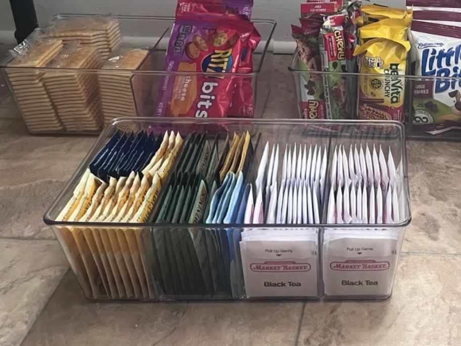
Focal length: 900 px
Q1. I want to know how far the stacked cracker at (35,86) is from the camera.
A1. ~1059 mm.

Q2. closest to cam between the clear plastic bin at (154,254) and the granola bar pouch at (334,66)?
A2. The clear plastic bin.

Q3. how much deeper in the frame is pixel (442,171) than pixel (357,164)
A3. ~131 mm.

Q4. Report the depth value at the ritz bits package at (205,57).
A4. ~1057 mm.

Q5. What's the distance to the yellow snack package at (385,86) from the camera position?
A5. ~1001 mm.

